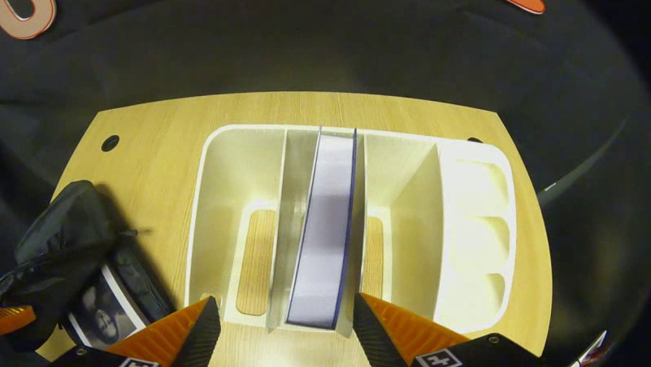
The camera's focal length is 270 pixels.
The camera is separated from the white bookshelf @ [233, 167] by 311 millimeters.
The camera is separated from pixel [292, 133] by 260 millimeters.
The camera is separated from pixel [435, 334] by 88 millimeters.
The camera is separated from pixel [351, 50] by 392 millimeters.
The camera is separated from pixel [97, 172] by 414 millimeters.
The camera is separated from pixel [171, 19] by 290 millimeters.
